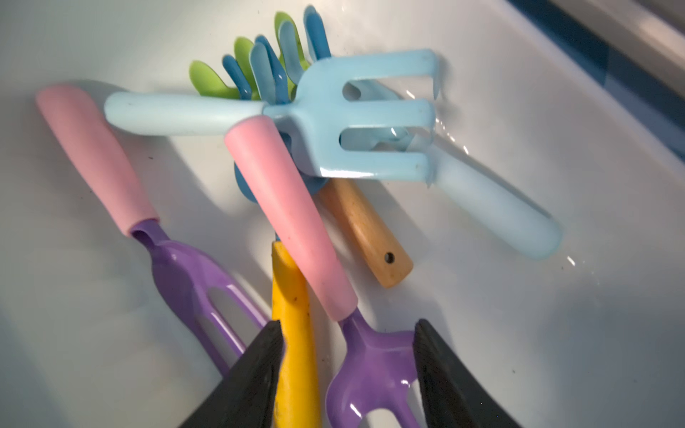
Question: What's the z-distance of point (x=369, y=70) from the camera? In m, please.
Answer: About 0.128 meters

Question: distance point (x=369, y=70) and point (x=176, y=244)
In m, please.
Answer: About 0.136 meters

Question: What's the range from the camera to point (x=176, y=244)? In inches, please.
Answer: About 5.2 inches

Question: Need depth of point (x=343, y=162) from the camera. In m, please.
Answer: About 0.122 meters

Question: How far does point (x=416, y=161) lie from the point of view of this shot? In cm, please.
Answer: About 11.9 centimeters

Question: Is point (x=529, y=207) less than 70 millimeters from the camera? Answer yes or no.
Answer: No

